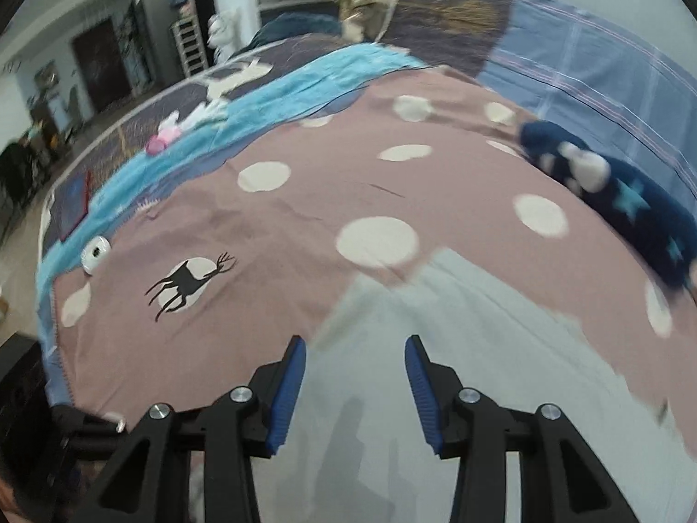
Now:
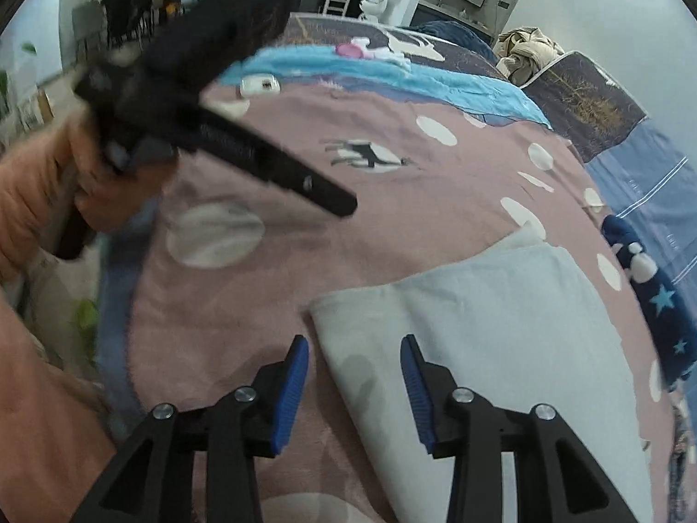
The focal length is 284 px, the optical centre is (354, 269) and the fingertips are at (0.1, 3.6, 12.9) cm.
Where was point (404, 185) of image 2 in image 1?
[215, 307]
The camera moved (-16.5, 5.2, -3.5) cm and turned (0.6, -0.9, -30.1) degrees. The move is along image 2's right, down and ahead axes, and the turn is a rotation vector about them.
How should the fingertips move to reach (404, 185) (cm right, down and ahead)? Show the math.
Match in image 1: (215, 307)
Lens distortion: too large to triangulate
Depth by eye ≈ 25.7 cm
Right of the camera ≈ 4.8 cm
Down from the camera ≈ -7.9 cm
Offset = (right, down, depth) - fingertips = (4.8, -7.9, 25.7) - (0.1, 3.6, 12.9) = (4.7, -11.5, 12.8) cm
Would the fingertips close on that exact spot? no
